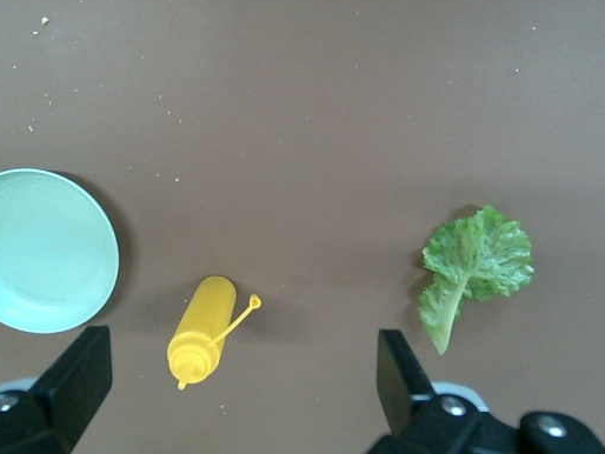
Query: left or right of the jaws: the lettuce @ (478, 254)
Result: Should be right.
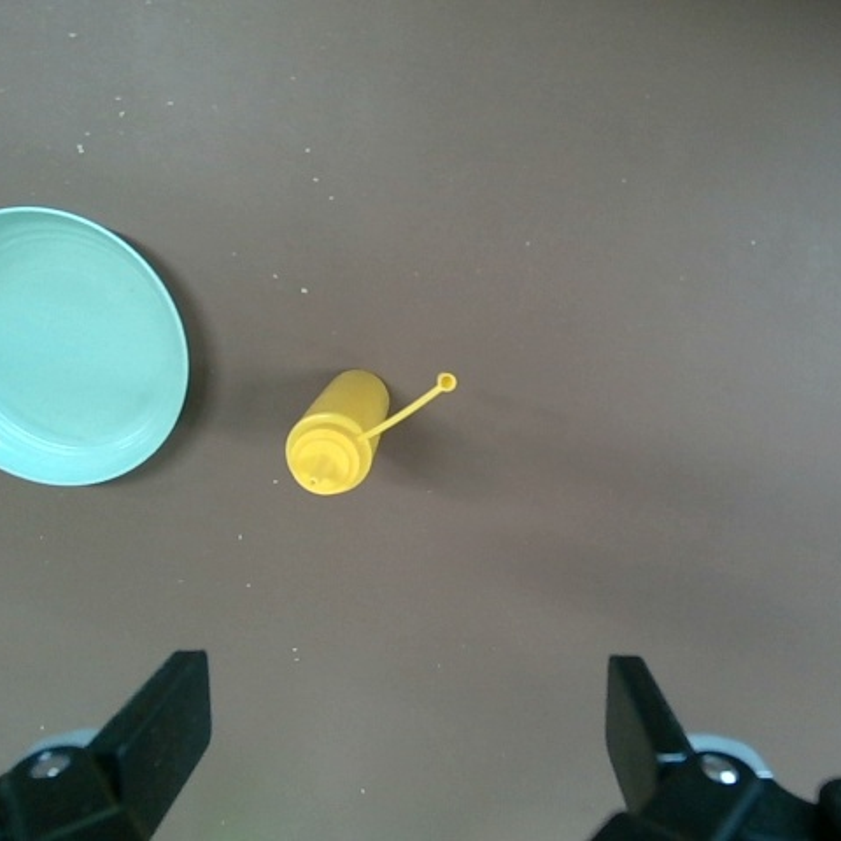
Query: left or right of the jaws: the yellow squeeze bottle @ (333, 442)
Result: Should be left.
